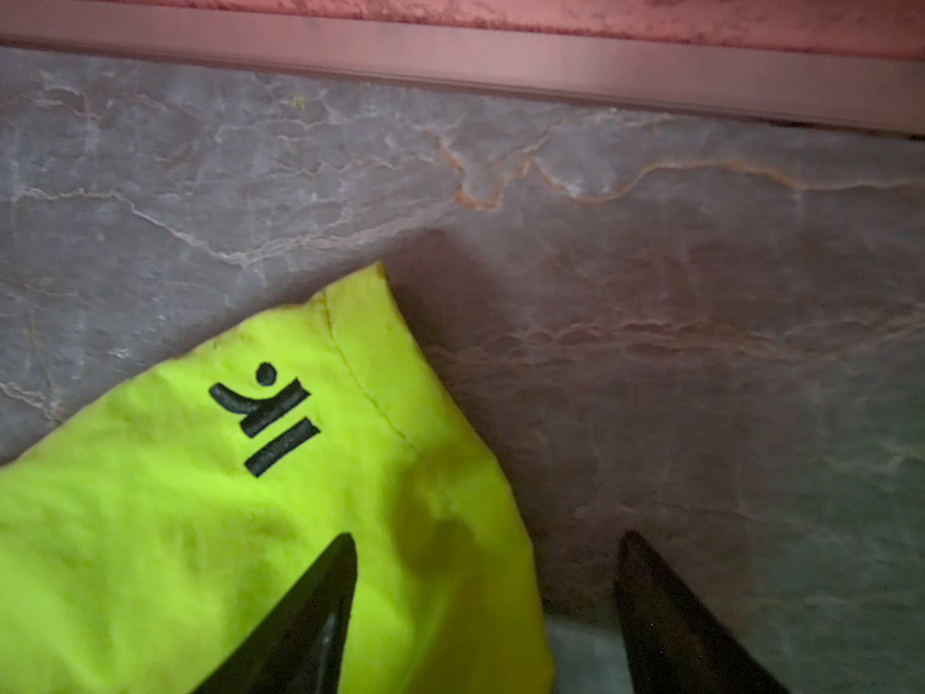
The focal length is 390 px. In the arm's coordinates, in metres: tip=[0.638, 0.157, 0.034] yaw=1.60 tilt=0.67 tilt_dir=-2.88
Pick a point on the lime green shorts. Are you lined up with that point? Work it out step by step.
Lime green shorts: at (114, 555)
Going straight down, the gripper lands at: (475, 560)
Error right in the image ≈ -0.106 m
Error up in the image ≈ -0.004 m
Image right, in the arm's axes = (cos(yaw), sin(yaw)) = (cos(1.60), sin(1.60)) = (-0.029, 1.000)
Image up, in the arm's axes = (-sin(yaw), cos(yaw)) = (-1.000, -0.029)
Move = error right * image right + error up * image up = -0.106 * (-0.029, 1.000) + (-0.004) * (-1.000, -0.029) = (0.007, -0.106) m
Goal = tip + move = (0.638, 0.157) + (0.007, -0.106) = (0.645, 0.051) m
Length of the move = sqrt(0.007^2 + (-0.106)^2) = 0.106 m
Lined up (within 0.02 m)? 0.106 >= 0.02, so no
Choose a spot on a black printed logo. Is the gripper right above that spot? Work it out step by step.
Black printed logo: at (265, 410)
Going straight down, the gripper lands at: (475, 560)
Error right in the image ≈ -0.059 m
Error up in the image ≈ 0.034 m
Image right, in the arm's axes = (cos(yaw), sin(yaw)) = (cos(1.60), sin(1.60)) = (-0.029, 1.000)
Image up, in the arm's axes = (-sin(yaw), cos(yaw)) = (-1.000, -0.029)
Move = error right * image right + error up * image up = -0.059 * (-0.029, 1.000) + 0.034 * (-1.000, -0.029) = (-0.032, -0.060) m
Goal = tip + move = (0.638, 0.157) + (-0.032, -0.060) = (0.606, 0.097) m
Length of the move = sqrt((-0.032)^2 + (-0.060)^2) = 0.068 m
Lined up (within 0.02 m)? 0.068 >= 0.02, so no
